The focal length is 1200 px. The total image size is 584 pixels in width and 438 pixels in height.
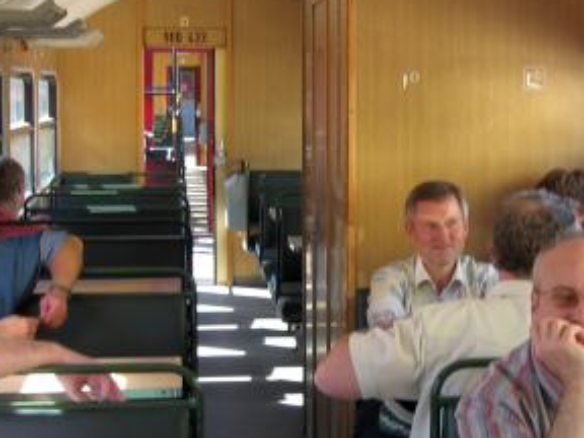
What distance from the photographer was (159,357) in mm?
5033

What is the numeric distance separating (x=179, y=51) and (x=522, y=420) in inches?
439

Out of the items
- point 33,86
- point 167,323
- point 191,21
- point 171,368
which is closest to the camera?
point 171,368

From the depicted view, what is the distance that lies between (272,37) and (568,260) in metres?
10.6

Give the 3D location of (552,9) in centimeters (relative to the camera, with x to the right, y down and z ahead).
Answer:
(120, -97, 541)

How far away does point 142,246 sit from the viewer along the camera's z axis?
292 inches

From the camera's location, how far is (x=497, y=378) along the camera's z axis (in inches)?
105

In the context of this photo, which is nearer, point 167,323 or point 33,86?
point 167,323

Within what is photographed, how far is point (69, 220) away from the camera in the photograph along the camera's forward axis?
737 cm

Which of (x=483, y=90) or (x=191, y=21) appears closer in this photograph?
(x=483, y=90)

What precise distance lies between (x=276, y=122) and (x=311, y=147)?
653 centimetres

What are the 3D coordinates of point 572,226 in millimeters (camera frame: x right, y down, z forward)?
(904, 24, 3808)

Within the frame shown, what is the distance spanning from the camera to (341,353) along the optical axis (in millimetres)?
3419

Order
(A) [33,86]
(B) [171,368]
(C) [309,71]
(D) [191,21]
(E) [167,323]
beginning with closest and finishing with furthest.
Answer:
1. (B) [171,368]
2. (E) [167,323]
3. (C) [309,71]
4. (A) [33,86]
5. (D) [191,21]

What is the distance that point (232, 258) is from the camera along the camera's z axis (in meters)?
12.6

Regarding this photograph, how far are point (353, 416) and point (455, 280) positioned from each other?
112cm

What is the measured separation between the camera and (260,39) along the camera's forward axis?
42.9ft

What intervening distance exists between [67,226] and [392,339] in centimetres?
425

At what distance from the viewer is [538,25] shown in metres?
5.40

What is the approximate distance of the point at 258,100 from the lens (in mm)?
13067

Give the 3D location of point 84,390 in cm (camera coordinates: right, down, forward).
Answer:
(-65, 54, 387)

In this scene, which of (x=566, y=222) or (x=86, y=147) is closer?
(x=566, y=222)

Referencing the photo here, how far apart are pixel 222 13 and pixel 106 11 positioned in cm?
126
